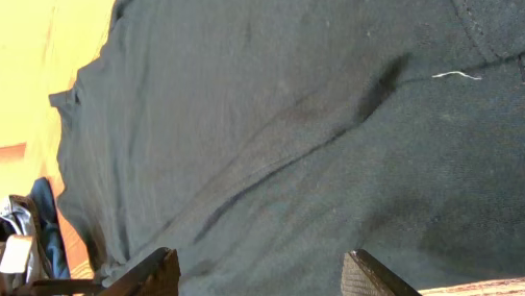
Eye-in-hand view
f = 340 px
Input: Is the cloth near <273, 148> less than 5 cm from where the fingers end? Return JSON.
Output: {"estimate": false}
